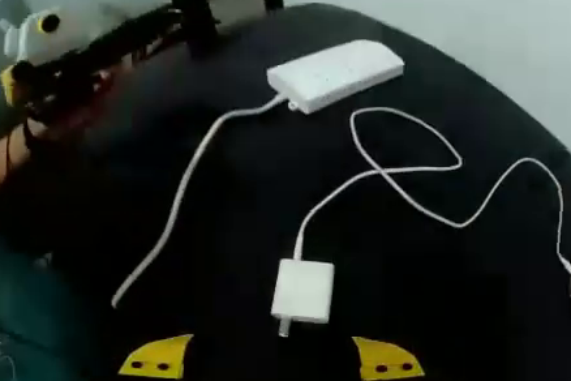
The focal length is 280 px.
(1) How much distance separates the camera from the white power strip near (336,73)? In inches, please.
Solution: around 14.0in
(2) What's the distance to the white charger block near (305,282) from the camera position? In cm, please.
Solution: around 21.1cm
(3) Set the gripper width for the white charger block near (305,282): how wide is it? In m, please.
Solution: around 0.045m
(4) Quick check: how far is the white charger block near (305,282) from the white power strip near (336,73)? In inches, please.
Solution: around 11.8in
